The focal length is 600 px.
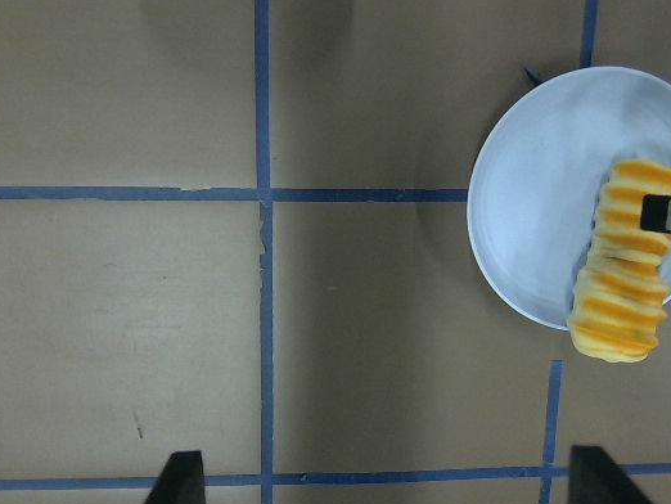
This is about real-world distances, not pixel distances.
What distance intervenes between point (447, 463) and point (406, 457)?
37mm

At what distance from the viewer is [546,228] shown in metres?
0.471

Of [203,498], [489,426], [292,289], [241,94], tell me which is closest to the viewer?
[203,498]

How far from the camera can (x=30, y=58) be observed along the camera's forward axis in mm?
419

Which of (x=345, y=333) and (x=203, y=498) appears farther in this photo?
(x=345, y=333)

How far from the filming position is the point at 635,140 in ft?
1.502

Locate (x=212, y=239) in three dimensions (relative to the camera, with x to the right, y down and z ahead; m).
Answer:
(-0.093, -0.009, 0.458)

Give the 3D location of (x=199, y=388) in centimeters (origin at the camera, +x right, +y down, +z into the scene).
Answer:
(-10.9, 11.0, 48.5)

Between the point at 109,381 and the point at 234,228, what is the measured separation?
159 mm

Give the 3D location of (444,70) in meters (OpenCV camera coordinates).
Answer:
(0.080, -0.134, 0.439)

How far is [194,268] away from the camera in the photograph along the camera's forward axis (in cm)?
46.2

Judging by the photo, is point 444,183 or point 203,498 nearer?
point 203,498

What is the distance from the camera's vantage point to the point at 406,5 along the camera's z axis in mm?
426

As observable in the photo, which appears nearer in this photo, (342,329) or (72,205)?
(72,205)

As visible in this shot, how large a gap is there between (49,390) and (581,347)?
412mm

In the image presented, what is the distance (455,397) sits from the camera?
1.655ft

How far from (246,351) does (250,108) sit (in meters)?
0.189

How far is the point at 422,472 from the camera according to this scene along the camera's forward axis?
514 mm

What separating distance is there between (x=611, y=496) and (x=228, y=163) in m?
0.372

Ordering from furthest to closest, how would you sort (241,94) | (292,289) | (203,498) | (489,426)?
(489,426)
(292,289)
(241,94)
(203,498)

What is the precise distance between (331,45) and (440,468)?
1.173ft

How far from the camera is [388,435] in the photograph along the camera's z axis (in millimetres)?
508

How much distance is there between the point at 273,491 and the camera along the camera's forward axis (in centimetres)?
51.0
